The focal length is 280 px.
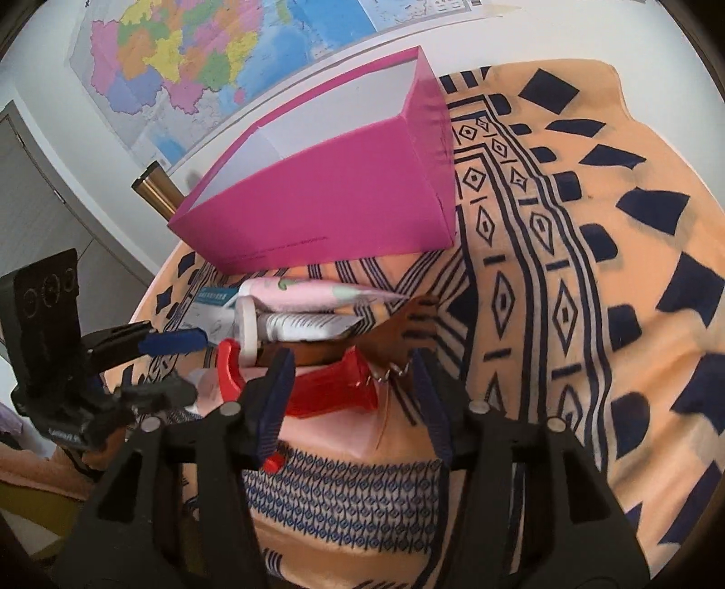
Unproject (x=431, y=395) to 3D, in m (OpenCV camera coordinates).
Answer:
(0.028, 0.039, 0.089)

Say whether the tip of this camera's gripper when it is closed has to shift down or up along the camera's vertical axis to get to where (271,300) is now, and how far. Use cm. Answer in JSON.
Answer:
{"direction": "up", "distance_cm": 2.5}

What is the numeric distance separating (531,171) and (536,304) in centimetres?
13.5

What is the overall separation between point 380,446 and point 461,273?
118mm

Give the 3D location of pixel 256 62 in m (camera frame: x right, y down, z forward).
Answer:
(-0.156, -0.364, 0.328)

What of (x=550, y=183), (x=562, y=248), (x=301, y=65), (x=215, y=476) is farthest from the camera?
(x=301, y=65)

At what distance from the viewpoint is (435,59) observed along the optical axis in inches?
10.50

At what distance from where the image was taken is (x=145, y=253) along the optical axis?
123.5 centimetres

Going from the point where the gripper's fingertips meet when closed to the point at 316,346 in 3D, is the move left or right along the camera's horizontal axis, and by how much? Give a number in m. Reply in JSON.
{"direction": "left", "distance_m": 0.025}

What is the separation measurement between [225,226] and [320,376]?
175mm

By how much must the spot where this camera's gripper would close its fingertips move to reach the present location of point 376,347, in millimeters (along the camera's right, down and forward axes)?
(13, 0, 29)

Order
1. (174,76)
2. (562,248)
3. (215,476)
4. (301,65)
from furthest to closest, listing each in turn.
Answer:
(174,76) > (301,65) > (562,248) > (215,476)

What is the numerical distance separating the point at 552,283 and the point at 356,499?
0.16 metres

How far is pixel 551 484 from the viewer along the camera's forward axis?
0.04 m

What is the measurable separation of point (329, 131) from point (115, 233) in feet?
4.61

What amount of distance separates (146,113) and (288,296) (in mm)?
682

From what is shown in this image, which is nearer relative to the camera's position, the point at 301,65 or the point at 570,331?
the point at 570,331

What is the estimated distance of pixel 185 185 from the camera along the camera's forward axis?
25.84 inches

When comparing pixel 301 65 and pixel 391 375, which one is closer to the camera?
pixel 391 375

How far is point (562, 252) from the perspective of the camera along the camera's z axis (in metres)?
0.14

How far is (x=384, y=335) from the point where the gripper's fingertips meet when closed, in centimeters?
3.5

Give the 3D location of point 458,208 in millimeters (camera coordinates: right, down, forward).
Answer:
(88, -62, 211)

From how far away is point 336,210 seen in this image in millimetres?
188

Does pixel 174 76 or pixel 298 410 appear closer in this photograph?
pixel 298 410

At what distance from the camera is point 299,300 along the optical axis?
0.617 feet

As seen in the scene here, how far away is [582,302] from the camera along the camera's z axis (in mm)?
117

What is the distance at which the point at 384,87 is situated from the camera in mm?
292
